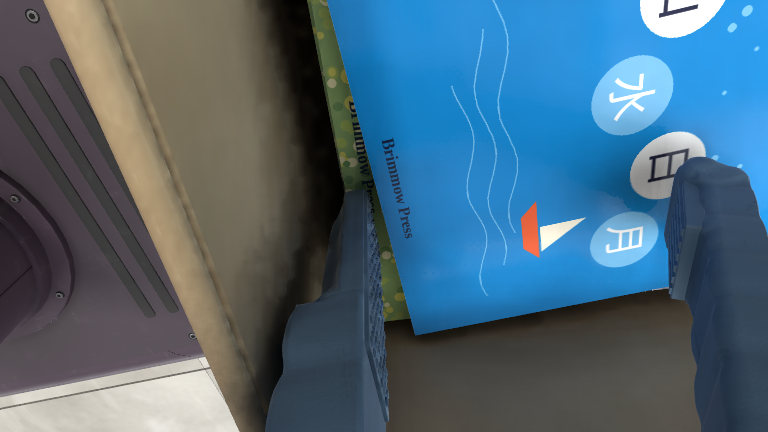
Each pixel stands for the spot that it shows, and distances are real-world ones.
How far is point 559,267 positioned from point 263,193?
0.460ft

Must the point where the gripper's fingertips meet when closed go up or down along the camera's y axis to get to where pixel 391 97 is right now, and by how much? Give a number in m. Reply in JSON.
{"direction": "up", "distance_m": 0.046}

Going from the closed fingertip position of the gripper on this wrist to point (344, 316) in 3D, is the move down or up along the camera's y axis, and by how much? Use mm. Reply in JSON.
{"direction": "down", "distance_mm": 25}

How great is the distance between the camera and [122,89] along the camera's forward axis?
7.2 centimetres

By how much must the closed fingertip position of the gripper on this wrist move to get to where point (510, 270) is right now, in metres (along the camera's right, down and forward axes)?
(0.062, 0.022, 0.003)

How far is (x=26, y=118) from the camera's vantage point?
1.018 ft

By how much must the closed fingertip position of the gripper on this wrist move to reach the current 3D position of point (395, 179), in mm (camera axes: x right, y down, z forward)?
(9, -17, -22)

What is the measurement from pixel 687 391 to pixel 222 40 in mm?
219

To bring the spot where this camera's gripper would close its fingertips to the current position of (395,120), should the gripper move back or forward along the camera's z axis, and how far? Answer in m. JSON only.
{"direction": "back", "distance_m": 0.035}

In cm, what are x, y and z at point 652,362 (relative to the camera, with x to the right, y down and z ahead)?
(12.1, 6.6, 20.2)

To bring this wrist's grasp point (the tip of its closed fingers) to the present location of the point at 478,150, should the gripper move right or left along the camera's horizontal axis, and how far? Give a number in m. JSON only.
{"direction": "right", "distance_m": 0.041}

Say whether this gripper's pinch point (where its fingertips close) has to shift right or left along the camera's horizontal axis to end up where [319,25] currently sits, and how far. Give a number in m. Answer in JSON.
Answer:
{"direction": "left", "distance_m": 0.019}

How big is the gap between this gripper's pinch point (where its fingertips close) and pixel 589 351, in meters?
0.118

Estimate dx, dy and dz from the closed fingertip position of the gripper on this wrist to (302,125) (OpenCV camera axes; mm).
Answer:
(-35, -47, 14)

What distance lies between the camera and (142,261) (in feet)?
1.225

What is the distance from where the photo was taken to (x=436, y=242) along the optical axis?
0.648 ft

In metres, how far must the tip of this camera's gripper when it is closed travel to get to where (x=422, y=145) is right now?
0.046

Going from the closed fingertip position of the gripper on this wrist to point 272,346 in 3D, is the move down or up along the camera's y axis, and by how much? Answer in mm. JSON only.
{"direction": "down", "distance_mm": 35}

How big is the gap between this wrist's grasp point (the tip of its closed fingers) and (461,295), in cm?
5.5

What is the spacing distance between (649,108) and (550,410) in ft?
0.417
